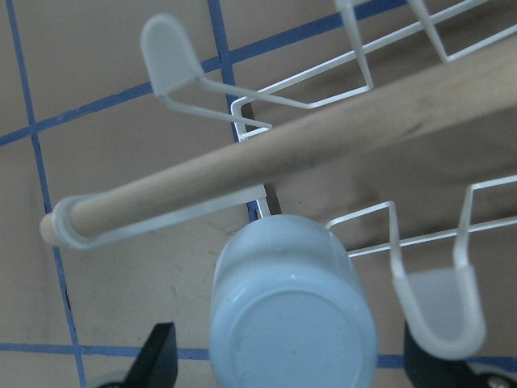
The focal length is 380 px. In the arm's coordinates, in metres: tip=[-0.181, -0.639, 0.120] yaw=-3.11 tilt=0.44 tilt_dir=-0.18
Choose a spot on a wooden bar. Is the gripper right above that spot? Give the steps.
Wooden bar: at (474, 86)
Going straight down, the gripper lands at: (287, 329)
Error right in the picture ≈ 0.066 m
Error up in the picture ≈ 0.081 m
Picture right, in the arm's axes = (cos(yaw), sin(yaw)) = (cos(-3.11), sin(-3.11)) = (-1.000, -0.032)
Picture up, in the arm's axes = (-sin(yaw), cos(yaw)) = (0.032, -1.000)
Move = error right × picture right + error up × picture up = 0.066 × (-1.000, -0.032) + 0.081 × (0.032, -1.000) = (-0.063, -0.083) m
Target = tip + move = (-0.181, -0.639) + (-0.063, -0.083) = (-0.244, -0.722) m
Distance to move = √((-0.063)² + (-0.083)²) = 0.104 m
Lined up (within 0.02 m)? 0.104 ≥ 0.02, so no
